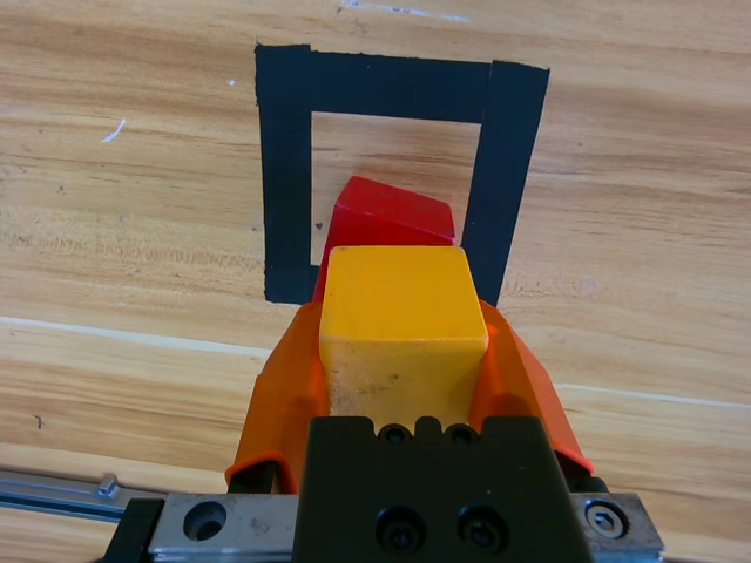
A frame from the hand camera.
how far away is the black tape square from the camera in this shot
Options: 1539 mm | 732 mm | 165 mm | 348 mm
165 mm
